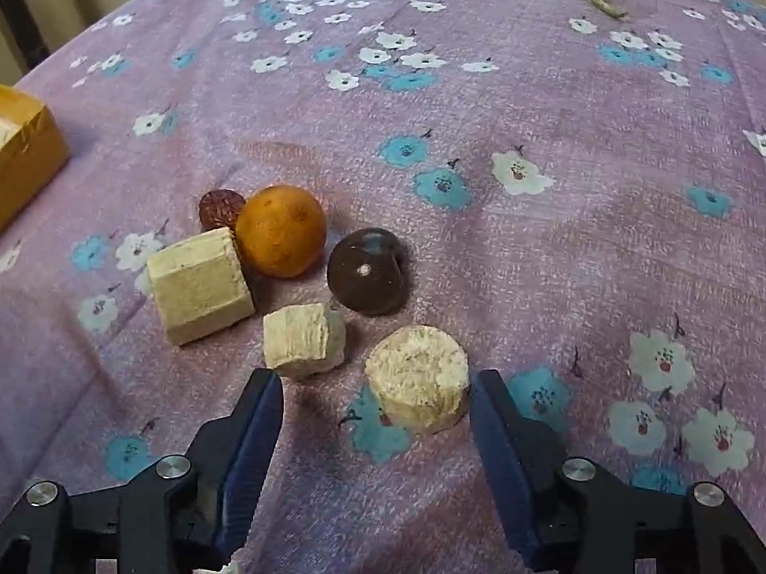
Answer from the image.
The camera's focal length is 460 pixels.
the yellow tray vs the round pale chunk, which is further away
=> yellow tray
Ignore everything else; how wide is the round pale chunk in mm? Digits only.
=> 28
